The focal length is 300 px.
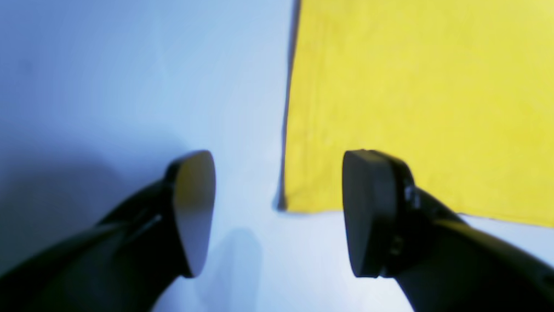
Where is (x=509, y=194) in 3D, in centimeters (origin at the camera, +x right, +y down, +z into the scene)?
(17.8, 3.0, 22.0)

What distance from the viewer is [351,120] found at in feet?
0.697

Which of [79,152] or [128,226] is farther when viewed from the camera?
[79,152]

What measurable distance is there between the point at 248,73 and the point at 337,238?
124mm

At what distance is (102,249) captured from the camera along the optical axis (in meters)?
0.063

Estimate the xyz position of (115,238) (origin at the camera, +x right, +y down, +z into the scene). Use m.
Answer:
(-0.036, 0.019, 0.067)

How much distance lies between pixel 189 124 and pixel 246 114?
0.119 feet

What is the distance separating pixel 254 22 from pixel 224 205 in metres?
0.132

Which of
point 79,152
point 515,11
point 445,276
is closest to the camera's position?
point 445,276

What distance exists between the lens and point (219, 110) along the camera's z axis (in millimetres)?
193

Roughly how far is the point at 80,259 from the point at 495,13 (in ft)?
1.115

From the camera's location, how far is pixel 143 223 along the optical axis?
0.073 meters

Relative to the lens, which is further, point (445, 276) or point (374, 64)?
point (374, 64)

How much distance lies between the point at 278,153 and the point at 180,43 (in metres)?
0.096

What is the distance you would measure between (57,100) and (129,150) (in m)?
0.047

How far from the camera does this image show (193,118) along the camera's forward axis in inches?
7.39

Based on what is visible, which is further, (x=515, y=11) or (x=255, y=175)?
(x=515, y=11)

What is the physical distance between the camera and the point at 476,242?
6.2 centimetres

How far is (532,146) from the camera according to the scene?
23.4cm

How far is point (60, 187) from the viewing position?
161 mm

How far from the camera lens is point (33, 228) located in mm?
154

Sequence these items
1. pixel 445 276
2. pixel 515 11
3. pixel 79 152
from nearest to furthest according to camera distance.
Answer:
pixel 445 276 → pixel 79 152 → pixel 515 11

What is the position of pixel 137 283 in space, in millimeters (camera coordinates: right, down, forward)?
(-35, 32, 74)
